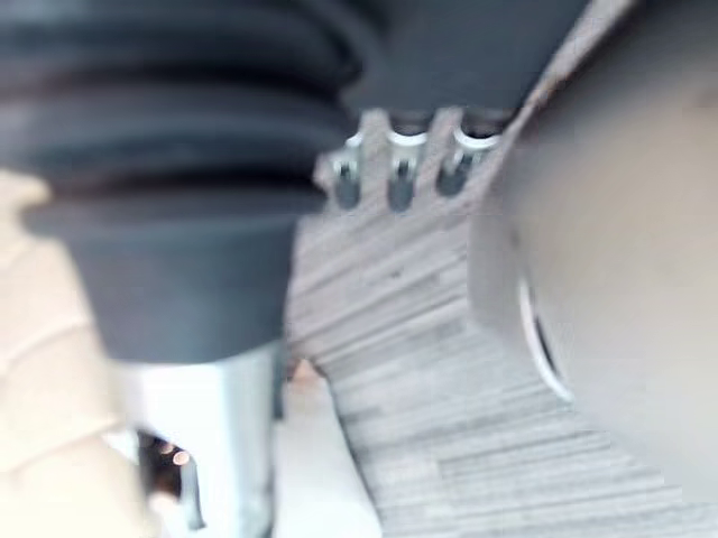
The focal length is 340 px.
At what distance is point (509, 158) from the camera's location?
114 mm

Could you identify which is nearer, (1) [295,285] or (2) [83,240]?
(2) [83,240]

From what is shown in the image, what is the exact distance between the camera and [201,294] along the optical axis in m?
0.058

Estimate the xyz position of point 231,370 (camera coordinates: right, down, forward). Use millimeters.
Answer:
(-23, 17, 66)

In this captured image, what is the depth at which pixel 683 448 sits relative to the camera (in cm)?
6.8

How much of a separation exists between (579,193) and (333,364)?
61.3 cm

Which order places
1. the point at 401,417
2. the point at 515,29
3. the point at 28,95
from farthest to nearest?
the point at 401,417
the point at 515,29
the point at 28,95

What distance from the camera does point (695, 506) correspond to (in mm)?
368

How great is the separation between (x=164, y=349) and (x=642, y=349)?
0.300ft

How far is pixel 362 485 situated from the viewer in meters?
0.588

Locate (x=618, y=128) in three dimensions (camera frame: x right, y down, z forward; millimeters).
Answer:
(54, -31, 67)

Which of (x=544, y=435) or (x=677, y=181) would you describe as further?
(x=544, y=435)

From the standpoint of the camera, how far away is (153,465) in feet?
0.244

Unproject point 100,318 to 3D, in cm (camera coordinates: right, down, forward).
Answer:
(-4.4, 0.7, 6.0)

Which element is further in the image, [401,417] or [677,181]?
[401,417]

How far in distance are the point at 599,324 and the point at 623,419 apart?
0.078ft

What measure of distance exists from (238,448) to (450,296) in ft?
1.684

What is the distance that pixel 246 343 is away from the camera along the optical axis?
6.5cm

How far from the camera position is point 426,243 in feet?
1.939

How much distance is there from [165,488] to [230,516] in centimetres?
2.0

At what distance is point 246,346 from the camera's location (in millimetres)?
66

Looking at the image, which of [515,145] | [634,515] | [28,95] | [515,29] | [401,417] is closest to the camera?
[28,95]

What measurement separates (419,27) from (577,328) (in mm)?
74
